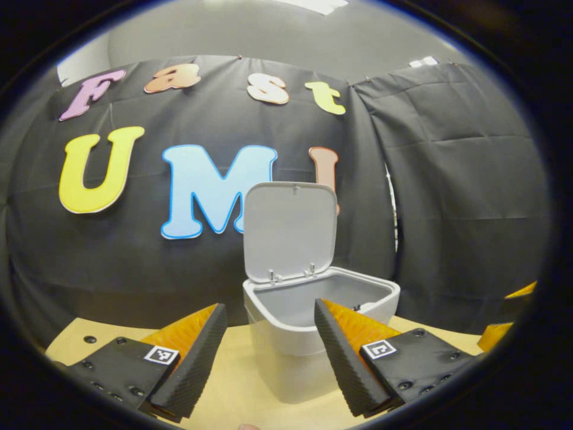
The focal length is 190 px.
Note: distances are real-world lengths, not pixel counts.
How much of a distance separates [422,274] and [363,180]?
607 millimetres

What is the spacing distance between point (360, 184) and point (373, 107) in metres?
0.63

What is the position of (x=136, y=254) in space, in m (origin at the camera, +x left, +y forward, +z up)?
(0.457, 0.441, -0.136)

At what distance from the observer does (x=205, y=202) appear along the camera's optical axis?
56.6cm

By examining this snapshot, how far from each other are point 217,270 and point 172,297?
0.20 metres

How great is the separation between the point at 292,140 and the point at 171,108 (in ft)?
1.71

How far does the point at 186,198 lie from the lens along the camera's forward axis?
0.54 metres

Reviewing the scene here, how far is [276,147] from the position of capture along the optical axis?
2.396 feet

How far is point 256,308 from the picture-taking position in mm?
239

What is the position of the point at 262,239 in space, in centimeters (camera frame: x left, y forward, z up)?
(4.4, 35.2, -5.1)

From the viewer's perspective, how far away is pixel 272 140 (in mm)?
725

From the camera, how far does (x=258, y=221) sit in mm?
348

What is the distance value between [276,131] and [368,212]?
1.988 feet

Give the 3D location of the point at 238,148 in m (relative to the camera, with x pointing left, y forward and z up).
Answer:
(0.170, 0.645, 0.279)

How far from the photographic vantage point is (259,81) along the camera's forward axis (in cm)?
70.9

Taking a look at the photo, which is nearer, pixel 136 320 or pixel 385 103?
pixel 136 320

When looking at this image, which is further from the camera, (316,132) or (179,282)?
(316,132)

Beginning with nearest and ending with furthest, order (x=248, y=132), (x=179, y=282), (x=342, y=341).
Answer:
1. (x=342, y=341)
2. (x=179, y=282)
3. (x=248, y=132)

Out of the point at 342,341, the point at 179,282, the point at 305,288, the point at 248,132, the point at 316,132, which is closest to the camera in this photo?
the point at 342,341

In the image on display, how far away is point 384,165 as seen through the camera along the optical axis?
0.95 meters

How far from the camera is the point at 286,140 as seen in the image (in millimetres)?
760

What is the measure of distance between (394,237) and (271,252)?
764 mm

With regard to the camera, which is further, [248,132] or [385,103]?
[385,103]
